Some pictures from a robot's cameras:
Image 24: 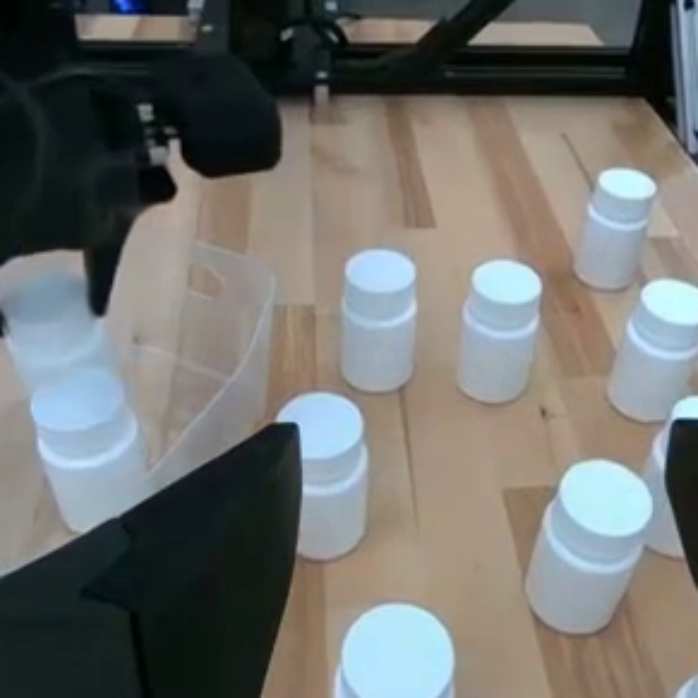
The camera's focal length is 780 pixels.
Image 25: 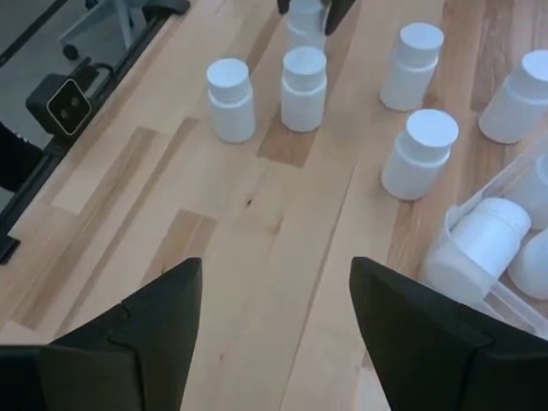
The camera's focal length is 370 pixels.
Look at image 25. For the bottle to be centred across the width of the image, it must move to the left.
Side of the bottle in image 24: right.
